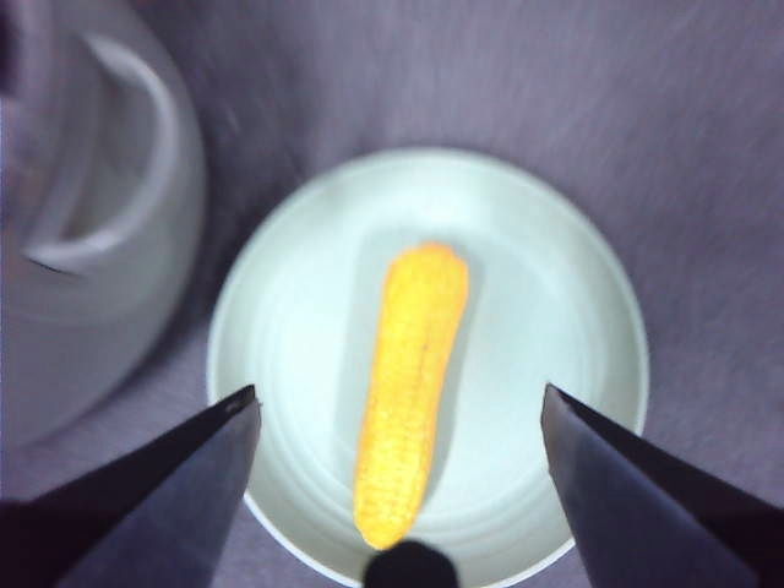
1. Cutting the print down the middle and keeping only the left piece, would you still have most of the plate located at x=553, y=305?
1) no 2) yes
1
2. If something struck the plate located at x=553, y=305 on its left as seen in the photo, would the plate located at x=553, y=305 move toward the edge or the middle of the frame?
1) the middle 2) the edge
2
